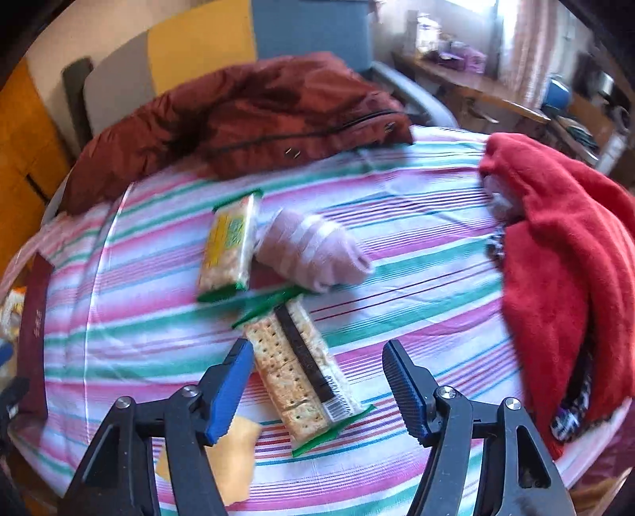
which farther the point at (496, 275) vs the rolled pale pink striped sock at (314, 250) ... the point at (496, 275)
3D dist the green-edged cracker packet at (230, 246) to the rolled pale pink striped sock at (314, 250) ... 7.4 cm
the point at (212, 418) or the green-edged cracker packet at (230, 246) farther away ... the green-edged cracker packet at (230, 246)
sensor-to-point at (297, 445) distance ... 13.4 cm
